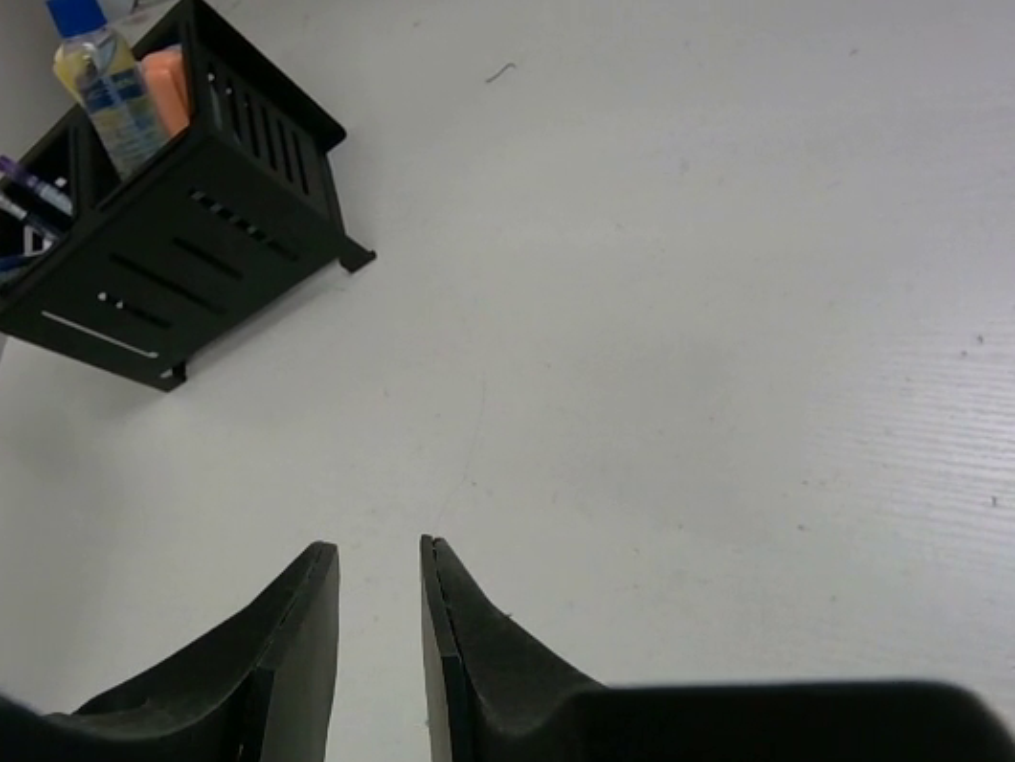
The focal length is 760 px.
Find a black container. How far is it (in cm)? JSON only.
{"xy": [179, 249], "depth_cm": 40.5}
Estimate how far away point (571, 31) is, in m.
0.404
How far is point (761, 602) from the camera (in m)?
0.290
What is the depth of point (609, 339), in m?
0.351
